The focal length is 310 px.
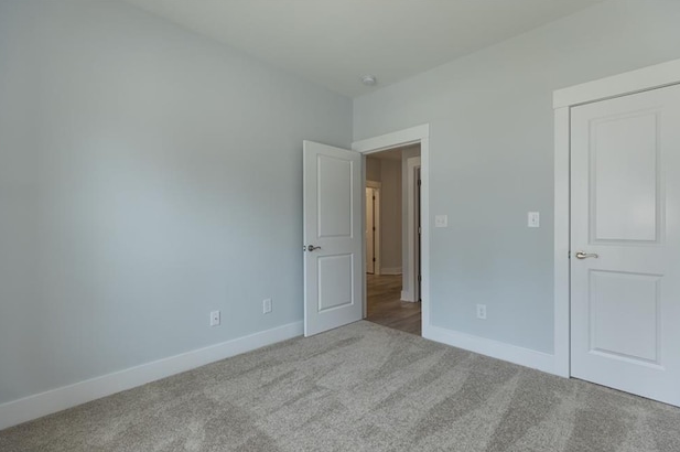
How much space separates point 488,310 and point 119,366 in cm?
282

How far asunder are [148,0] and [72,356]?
2.37 metres

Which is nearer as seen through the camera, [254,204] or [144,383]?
[144,383]

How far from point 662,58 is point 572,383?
2.14m

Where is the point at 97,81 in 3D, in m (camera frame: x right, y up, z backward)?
(-1.57, 0.93, -2.02)

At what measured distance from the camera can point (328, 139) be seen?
11.5 ft

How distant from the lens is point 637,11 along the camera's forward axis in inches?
78.5

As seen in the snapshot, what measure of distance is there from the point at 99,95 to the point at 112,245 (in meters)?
0.98

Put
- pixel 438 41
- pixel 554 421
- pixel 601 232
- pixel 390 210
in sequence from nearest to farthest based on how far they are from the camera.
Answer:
pixel 554 421, pixel 601 232, pixel 438 41, pixel 390 210

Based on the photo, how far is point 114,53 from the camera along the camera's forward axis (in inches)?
82.0

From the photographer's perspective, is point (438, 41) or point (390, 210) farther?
point (390, 210)

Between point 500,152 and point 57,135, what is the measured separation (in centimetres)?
309

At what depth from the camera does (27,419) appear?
1.76 m

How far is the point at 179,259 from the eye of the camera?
2367 mm

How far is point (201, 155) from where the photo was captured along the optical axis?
249cm

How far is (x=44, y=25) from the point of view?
183 centimetres

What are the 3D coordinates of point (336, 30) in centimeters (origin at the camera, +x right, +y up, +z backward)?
(-3, 150, -241)

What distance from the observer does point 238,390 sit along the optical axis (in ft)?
6.83

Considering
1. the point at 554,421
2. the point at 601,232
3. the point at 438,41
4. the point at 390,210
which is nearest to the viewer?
the point at 554,421

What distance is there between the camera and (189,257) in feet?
7.93

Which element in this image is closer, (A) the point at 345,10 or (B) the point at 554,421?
(B) the point at 554,421

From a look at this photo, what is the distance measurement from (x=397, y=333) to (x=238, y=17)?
3063 millimetres

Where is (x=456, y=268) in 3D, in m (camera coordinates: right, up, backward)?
(1.06, -0.39, -2.85)
